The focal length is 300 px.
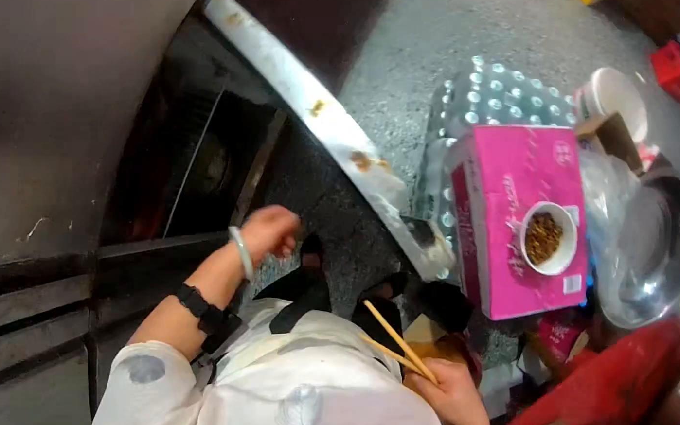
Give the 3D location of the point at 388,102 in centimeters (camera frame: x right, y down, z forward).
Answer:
(20.0, -45.6, 116.7)

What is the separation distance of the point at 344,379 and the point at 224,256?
21.3cm

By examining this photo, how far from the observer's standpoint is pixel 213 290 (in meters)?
0.335

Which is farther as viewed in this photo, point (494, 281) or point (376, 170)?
point (494, 281)

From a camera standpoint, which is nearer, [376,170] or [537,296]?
[376,170]

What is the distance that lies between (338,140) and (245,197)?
813 mm

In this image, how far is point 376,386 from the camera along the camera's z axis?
0.250 m

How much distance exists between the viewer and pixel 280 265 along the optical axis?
3.954 ft

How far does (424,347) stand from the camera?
893 millimetres

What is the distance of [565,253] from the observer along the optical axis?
0.400 m

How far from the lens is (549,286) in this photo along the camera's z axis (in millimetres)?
452

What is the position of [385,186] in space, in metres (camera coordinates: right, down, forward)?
(0.053, -0.031, 0.348)

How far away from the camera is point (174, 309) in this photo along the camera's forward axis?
295mm

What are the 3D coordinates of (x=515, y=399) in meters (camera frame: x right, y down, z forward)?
(0.738, 0.728, 0.890)

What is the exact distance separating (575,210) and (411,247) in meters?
0.380

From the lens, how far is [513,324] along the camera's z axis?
1.078m

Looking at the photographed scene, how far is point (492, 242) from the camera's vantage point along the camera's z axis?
467 millimetres

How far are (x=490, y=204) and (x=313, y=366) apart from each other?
391mm

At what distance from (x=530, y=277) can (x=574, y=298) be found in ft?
0.449

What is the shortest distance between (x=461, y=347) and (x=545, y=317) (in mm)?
425
